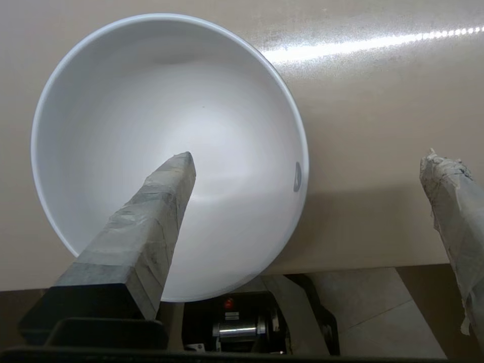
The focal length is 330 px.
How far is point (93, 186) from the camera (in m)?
0.15
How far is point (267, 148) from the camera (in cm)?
16.1
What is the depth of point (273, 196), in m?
0.15
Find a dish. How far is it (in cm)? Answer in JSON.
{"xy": [162, 115], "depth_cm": 16.6}
